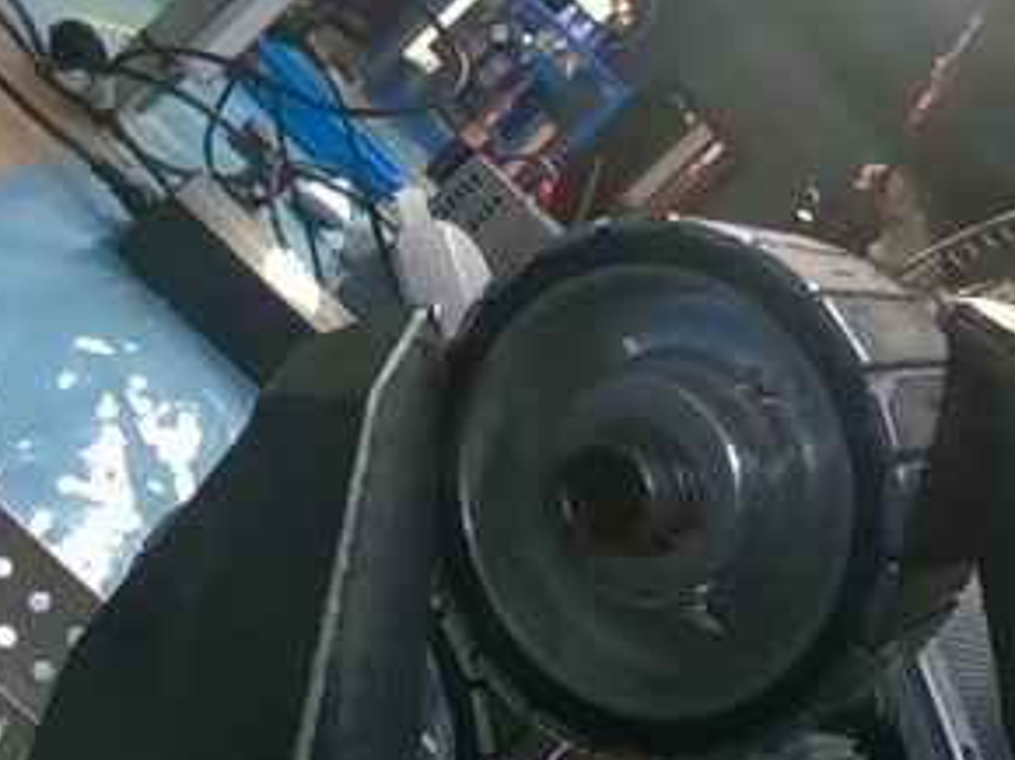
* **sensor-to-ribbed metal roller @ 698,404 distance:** 8.8 centimetres
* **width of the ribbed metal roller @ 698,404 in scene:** 3.1 centimetres
